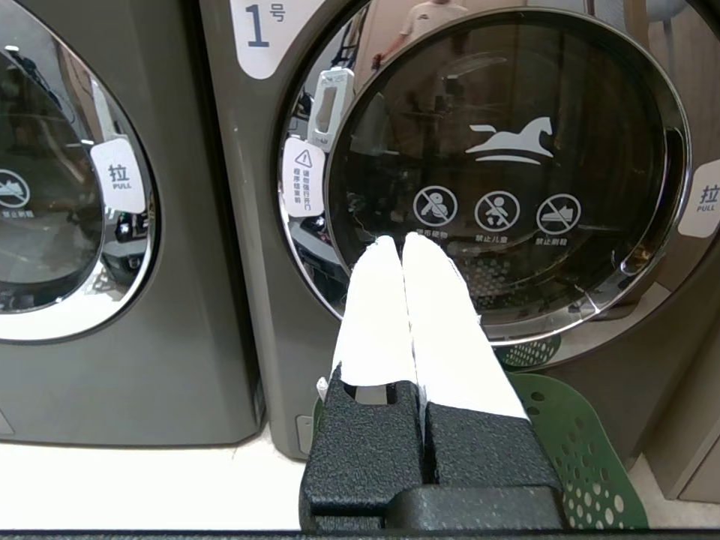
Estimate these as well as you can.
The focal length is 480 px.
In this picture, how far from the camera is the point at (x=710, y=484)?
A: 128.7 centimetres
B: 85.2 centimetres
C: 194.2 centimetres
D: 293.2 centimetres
B: 85.2 centimetres
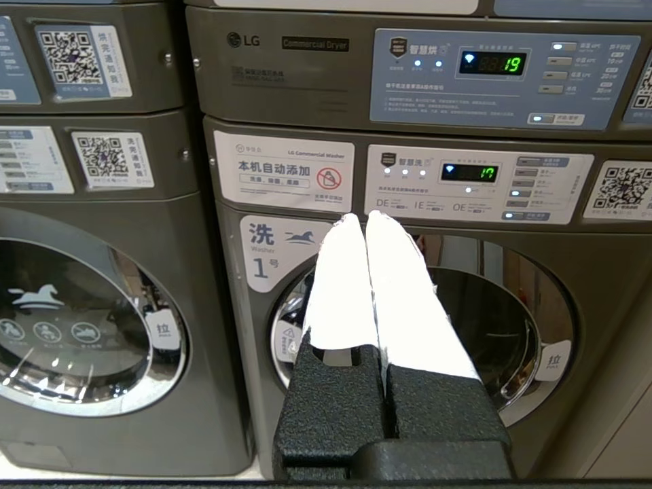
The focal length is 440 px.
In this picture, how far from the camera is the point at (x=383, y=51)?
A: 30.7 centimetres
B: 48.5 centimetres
B: 48.5 centimetres
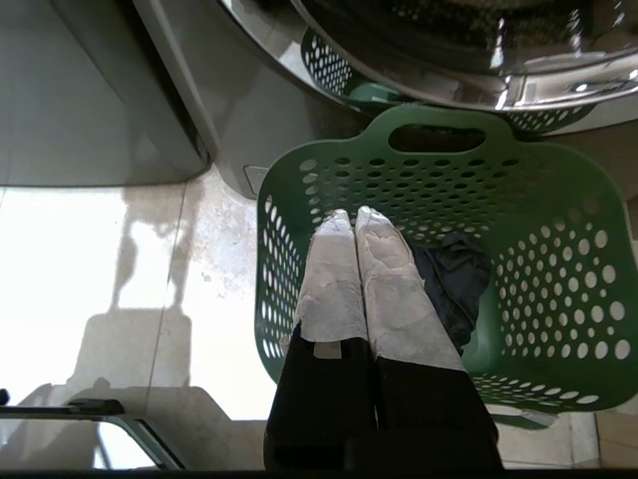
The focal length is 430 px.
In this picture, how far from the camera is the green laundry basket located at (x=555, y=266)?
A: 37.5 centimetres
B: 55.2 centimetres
B: 55.2 centimetres
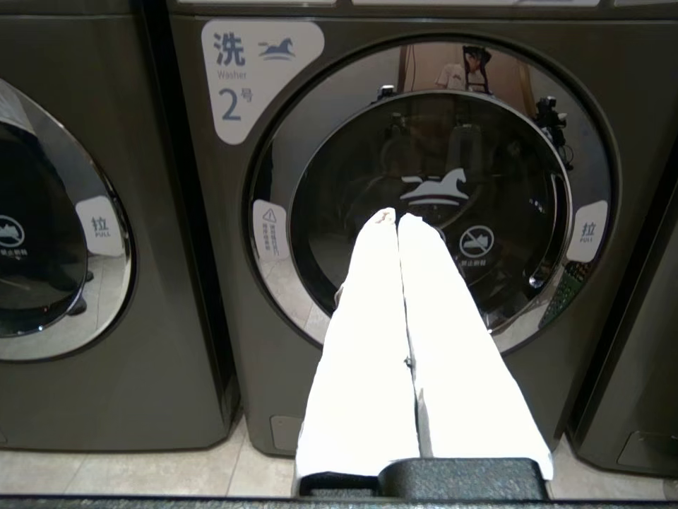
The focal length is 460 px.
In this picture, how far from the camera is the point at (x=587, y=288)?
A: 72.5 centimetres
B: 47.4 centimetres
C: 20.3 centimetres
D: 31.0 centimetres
A: 72.5 centimetres
